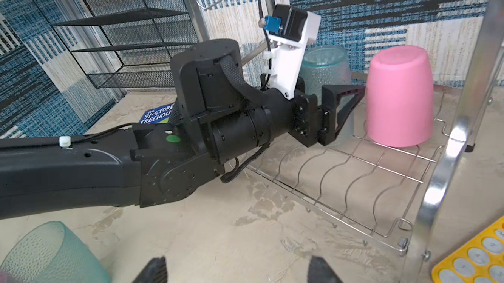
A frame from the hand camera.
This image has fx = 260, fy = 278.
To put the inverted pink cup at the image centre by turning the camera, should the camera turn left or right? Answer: right
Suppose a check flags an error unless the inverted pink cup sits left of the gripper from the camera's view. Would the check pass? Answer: no
